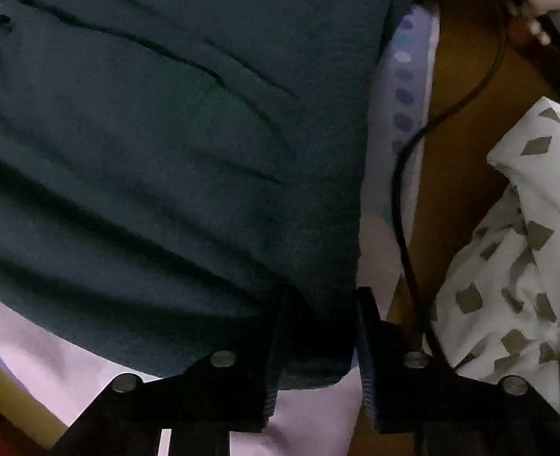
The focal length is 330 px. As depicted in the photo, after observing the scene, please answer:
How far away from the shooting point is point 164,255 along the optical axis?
0.130 metres

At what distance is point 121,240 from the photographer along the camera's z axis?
0.427ft

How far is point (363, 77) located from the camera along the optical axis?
0.476 ft

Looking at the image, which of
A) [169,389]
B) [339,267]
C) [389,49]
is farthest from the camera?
[389,49]

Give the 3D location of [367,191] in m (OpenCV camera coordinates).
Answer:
(0.041, -0.017, 0.148)

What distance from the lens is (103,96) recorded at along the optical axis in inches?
5.46

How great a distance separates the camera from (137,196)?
0.440ft

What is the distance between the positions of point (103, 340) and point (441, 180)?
179 mm

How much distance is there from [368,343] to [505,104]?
0.196 meters

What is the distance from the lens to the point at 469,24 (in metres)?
0.193

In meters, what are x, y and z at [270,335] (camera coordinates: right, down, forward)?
(-0.003, 0.031, 0.093)

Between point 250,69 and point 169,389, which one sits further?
point 250,69

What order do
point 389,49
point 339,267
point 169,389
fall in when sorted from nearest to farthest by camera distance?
1. point 169,389
2. point 339,267
3. point 389,49

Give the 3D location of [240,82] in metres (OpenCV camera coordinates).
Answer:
(-0.020, -0.069, 0.147)

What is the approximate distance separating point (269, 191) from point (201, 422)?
3.78 inches

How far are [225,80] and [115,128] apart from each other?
5.7 cm

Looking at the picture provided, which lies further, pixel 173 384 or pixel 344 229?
pixel 344 229

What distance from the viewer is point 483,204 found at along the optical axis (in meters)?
0.156

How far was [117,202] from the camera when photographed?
13.3cm

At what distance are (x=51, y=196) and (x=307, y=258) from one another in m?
0.126

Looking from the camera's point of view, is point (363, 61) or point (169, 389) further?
point (363, 61)

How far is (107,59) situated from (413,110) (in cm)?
17.2

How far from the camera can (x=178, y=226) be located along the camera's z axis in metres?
0.133
